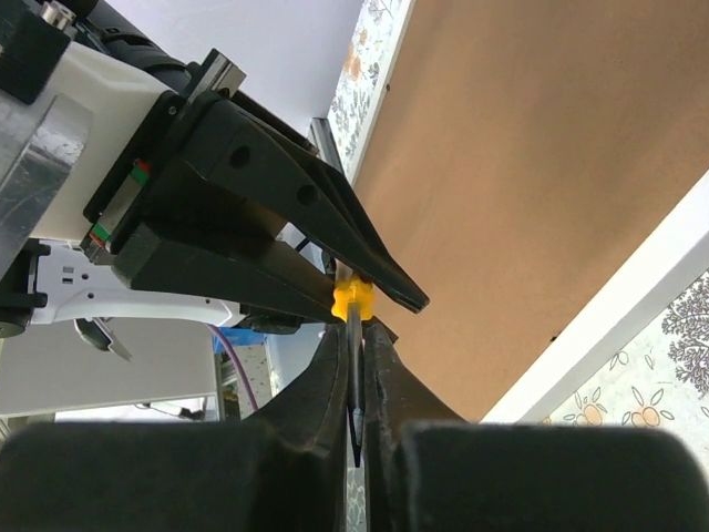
Compare the depth of the point at (99, 229) and the point at (157, 491); which is closer to the camera?
(A) the point at (157, 491)
(B) the point at (99, 229)
Answer: (A)
How much deeper does the point at (658, 308) sit in the image than the point at (209, 135)?
(A) 15.7 cm
(B) 8.5 cm
Answer: (B)
Who's closer to the camera, the point at (20, 440) or the point at (534, 52)?
(A) the point at (20, 440)
(B) the point at (534, 52)
Answer: (A)
How far is it from the point at (99, 229) over to the point at (157, 491)?
(A) 5.2 cm
(B) 14.2 cm
(C) 8.6 cm
(D) 23.3 cm
Answer: (B)
depth of the point at (706, 111)
(A) 42.9 cm
(B) 64.3 cm
(C) 28.7 cm
(D) 19.2 cm
Answer: (D)
